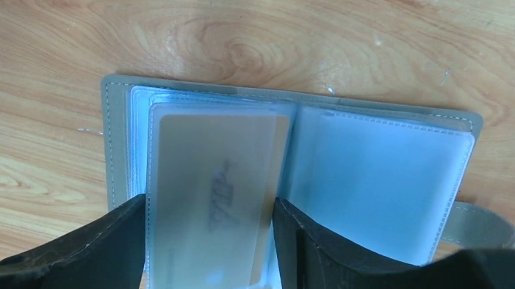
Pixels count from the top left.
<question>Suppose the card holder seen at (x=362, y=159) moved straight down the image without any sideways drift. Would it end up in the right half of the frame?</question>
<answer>Yes.</answer>
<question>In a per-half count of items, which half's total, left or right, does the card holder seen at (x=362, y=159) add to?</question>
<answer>Right.</answer>
